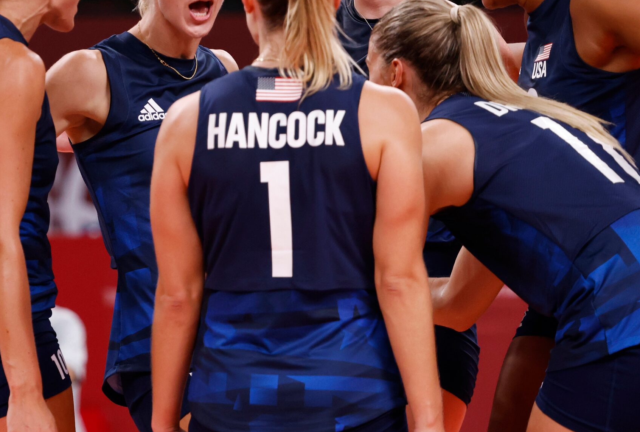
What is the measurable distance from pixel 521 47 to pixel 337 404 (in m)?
3.03

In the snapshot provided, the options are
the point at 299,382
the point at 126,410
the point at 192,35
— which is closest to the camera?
the point at 299,382

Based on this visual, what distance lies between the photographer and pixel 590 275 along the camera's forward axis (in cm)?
484

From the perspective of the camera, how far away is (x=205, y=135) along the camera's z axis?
15.0 feet

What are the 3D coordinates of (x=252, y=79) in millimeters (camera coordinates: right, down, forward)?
(-149, -301, 4618)

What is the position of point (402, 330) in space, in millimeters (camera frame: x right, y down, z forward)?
(179, 250, 4569)

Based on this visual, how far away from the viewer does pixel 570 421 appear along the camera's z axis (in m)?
4.88

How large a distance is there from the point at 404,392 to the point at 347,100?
67cm

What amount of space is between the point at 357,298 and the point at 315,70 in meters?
0.51

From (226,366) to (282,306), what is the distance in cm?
19

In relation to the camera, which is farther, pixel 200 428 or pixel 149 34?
pixel 149 34

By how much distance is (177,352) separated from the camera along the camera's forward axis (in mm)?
4877

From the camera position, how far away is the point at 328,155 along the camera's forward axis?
4.49 meters

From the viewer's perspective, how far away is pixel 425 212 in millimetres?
4854

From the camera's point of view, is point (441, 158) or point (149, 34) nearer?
point (441, 158)

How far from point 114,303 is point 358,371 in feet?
5.83

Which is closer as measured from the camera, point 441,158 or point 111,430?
point 441,158

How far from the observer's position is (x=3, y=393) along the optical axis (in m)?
5.26

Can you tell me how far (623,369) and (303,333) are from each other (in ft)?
2.51

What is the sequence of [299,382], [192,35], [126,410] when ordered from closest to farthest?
1. [299,382]
2. [192,35]
3. [126,410]

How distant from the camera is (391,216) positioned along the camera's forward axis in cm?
456

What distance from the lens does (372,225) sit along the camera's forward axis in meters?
4.66

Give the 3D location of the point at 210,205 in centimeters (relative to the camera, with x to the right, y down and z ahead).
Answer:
(-24, -2, 459)
